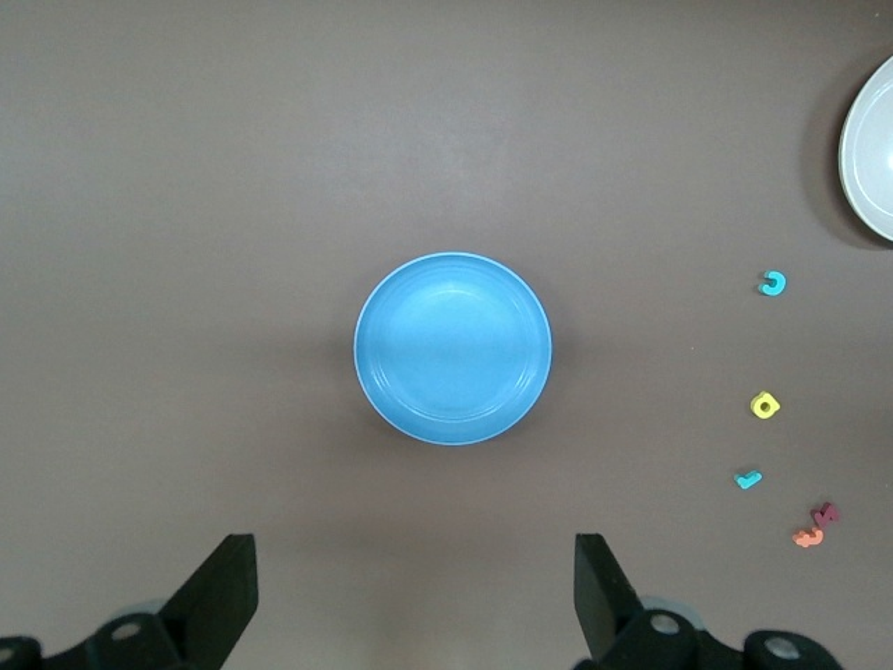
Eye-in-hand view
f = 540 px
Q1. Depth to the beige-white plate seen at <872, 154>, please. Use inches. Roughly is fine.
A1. 21 in

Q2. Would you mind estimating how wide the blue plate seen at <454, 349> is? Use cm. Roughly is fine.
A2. 20 cm

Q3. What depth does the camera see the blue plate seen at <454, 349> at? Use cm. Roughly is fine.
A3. 56 cm

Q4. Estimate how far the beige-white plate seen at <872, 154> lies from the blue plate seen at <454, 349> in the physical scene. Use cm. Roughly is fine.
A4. 46 cm

